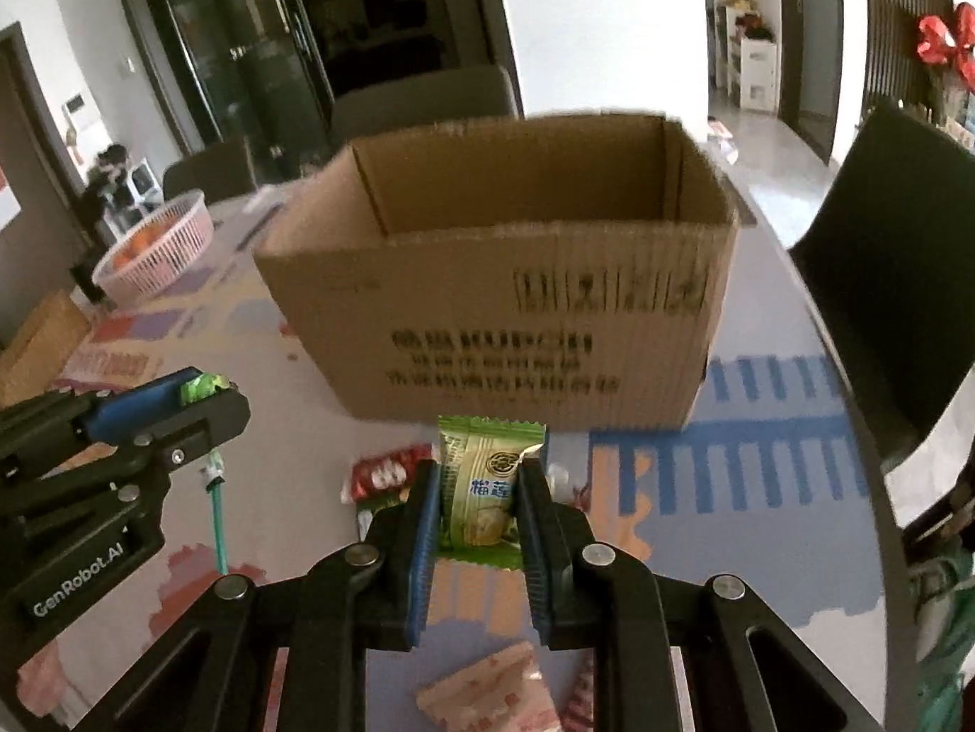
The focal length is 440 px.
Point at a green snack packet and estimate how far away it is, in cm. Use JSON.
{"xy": [481, 453], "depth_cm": 11.8}
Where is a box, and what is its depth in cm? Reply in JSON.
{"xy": [540, 271], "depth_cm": 17.3}
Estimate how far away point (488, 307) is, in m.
0.196
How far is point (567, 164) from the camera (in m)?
0.273
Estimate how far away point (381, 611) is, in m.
0.065
